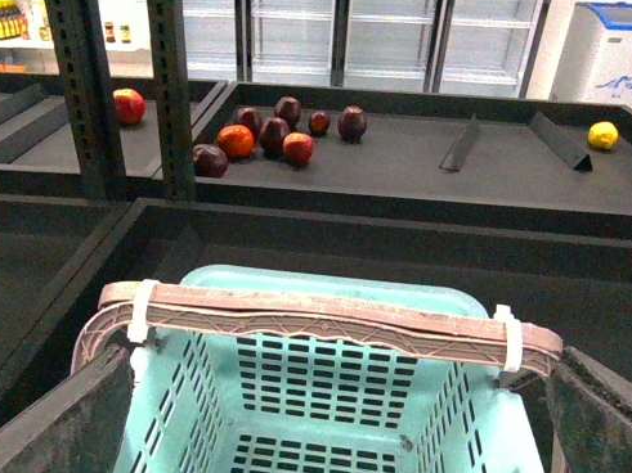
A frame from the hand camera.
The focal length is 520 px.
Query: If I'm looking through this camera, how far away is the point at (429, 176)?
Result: 124.0 cm
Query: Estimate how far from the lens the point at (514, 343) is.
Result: 27.6 cm
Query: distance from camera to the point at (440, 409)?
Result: 50.8 cm
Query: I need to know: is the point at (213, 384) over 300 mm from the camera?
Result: yes
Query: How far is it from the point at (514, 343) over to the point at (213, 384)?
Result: 32.7 cm
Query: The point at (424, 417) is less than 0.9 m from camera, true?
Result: yes
